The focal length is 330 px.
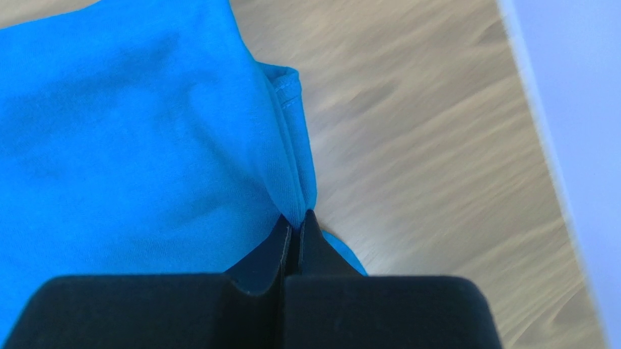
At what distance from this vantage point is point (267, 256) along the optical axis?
0.301 feet

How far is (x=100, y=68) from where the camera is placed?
0.134m

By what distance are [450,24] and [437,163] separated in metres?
0.072

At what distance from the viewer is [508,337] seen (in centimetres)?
18.9

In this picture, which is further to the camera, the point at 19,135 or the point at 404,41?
the point at 404,41

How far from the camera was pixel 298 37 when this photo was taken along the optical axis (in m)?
0.156

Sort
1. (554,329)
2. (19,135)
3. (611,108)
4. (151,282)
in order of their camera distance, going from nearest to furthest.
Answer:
(151,282), (19,135), (611,108), (554,329)

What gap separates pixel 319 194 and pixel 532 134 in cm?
12.5

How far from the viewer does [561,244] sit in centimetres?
19.0

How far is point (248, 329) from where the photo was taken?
0.048m

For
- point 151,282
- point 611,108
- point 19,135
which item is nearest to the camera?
point 151,282

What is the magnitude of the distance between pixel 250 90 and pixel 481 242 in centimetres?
14.7

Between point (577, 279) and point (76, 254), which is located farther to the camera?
point (577, 279)

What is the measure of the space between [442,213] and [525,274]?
0.065 meters

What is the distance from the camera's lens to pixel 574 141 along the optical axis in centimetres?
17.3

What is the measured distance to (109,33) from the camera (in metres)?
0.133

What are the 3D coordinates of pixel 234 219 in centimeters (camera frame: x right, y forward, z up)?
(-3.6, 15.4, -2.1)

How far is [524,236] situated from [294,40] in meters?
0.165

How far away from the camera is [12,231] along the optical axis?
0.137 meters

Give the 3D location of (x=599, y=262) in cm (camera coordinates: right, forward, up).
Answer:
(16.7, 18.8, -5.1)

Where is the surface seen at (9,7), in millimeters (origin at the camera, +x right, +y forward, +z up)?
(-125, 136, 69)

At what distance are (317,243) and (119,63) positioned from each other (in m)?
0.111

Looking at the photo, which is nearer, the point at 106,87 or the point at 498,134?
the point at 106,87
